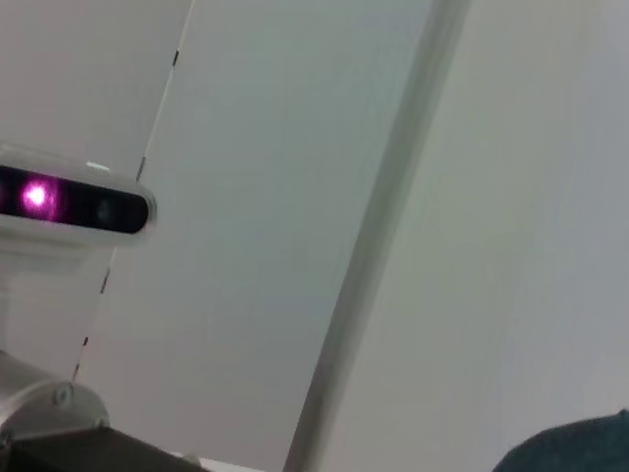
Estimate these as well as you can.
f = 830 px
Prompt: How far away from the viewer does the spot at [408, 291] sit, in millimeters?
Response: Roughly 1022 millimeters

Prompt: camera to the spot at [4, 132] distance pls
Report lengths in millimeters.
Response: Roughly 1078 millimeters

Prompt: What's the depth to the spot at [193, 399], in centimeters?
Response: Roughly 111.2 centimeters

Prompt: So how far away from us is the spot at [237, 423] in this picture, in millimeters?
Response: Roughly 1120 millimeters

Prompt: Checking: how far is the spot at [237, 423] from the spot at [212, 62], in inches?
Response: Roughly 18.8 inches

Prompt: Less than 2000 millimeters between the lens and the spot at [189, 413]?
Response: Yes

